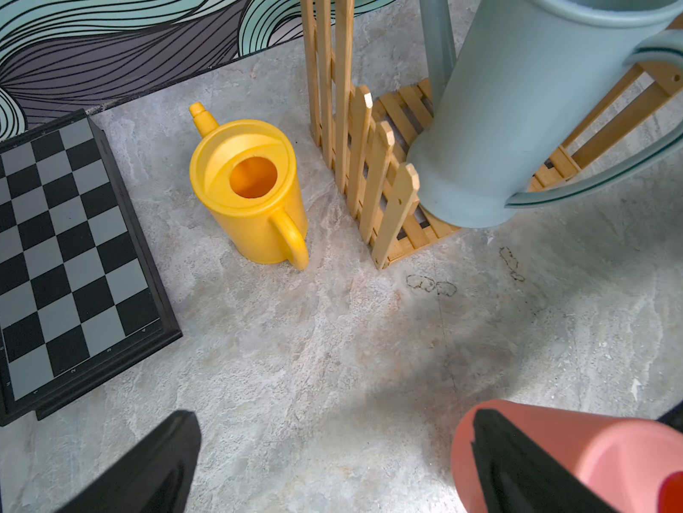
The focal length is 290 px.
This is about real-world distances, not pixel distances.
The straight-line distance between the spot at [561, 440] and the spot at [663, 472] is 4 cm.
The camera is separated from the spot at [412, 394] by 31 cm.
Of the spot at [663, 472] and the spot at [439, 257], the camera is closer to the spot at [663, 472].
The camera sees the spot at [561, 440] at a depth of 16 cm.
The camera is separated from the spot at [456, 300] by 34 cm.
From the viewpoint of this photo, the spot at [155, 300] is 30 cm away.
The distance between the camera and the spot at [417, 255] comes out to 36 cm.
